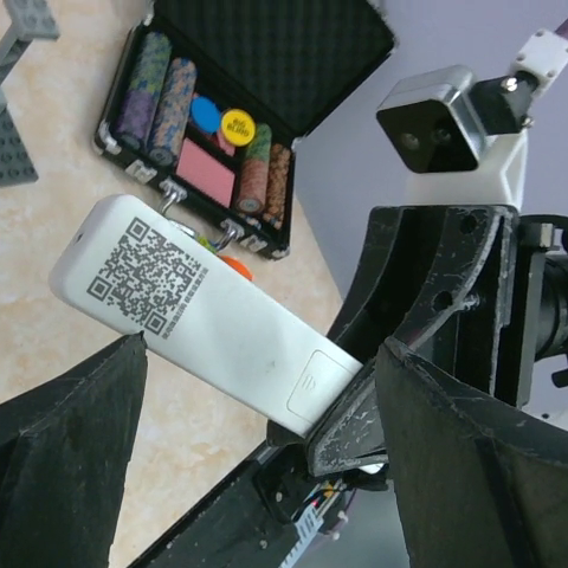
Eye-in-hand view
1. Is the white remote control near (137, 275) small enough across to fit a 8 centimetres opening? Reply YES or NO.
YES
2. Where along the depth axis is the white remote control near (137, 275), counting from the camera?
14.5 centimetres
